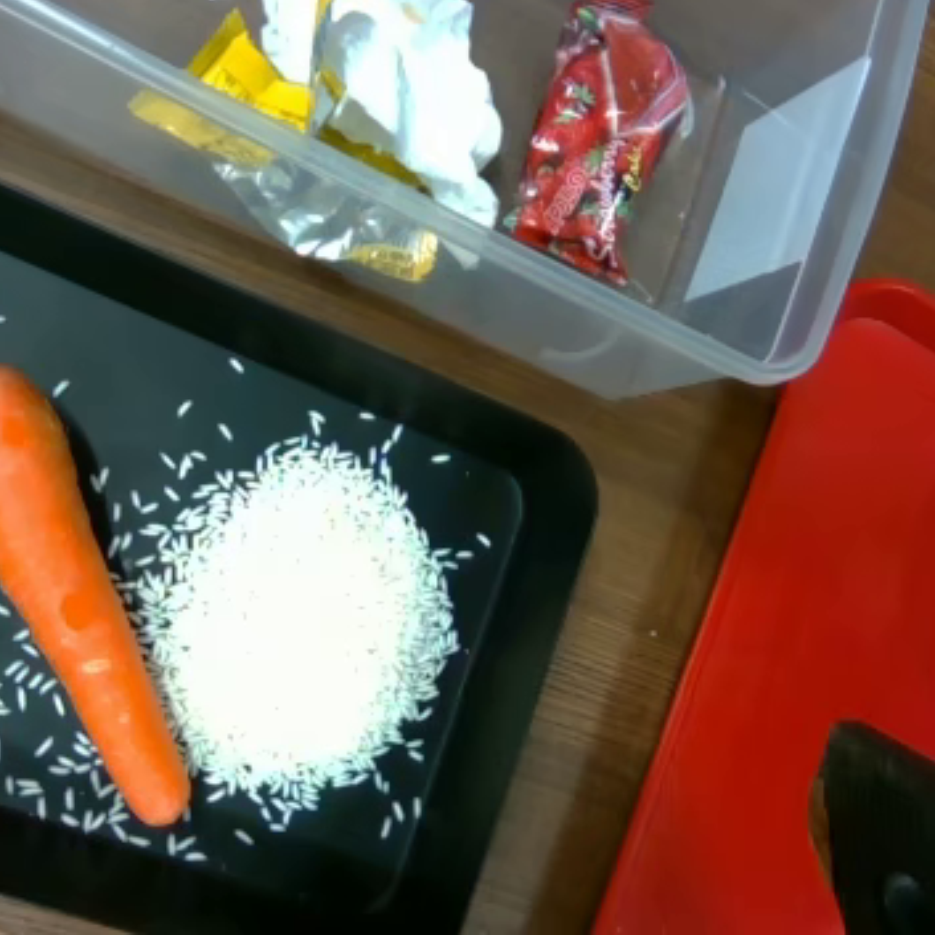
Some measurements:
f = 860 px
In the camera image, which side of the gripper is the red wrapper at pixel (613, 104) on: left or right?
right
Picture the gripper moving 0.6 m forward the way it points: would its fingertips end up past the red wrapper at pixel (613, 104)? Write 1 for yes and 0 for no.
1
